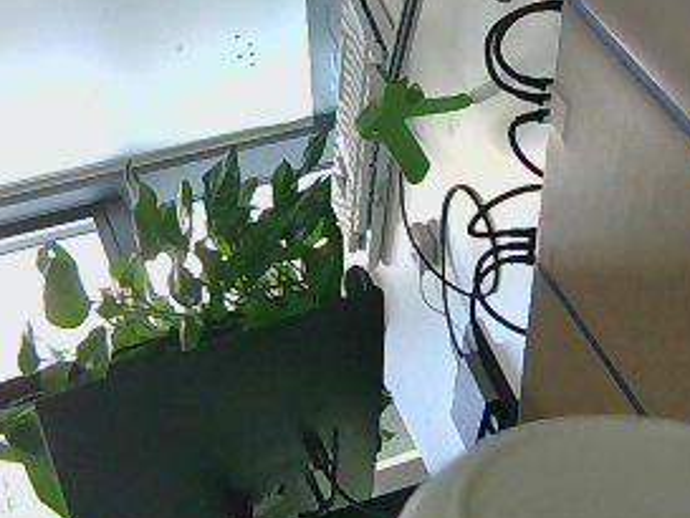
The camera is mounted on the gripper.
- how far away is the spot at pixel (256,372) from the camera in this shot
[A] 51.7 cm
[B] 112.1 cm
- [B]
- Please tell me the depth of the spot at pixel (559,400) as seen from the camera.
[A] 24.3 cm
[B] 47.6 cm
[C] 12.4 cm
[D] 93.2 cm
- [D]
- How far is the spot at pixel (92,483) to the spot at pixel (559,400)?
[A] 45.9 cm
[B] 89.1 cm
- [A]
